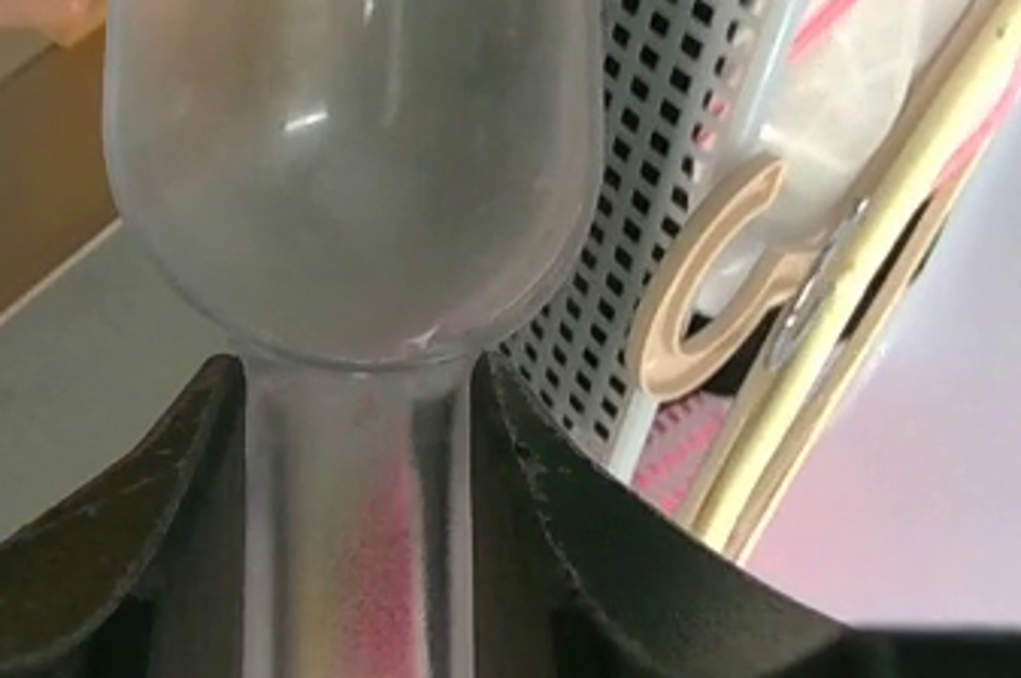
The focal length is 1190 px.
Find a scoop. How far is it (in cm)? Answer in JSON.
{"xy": [352, 19], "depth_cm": 14.7}
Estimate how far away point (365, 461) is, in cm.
13.0
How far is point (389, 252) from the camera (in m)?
0.14
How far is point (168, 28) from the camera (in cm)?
14.5
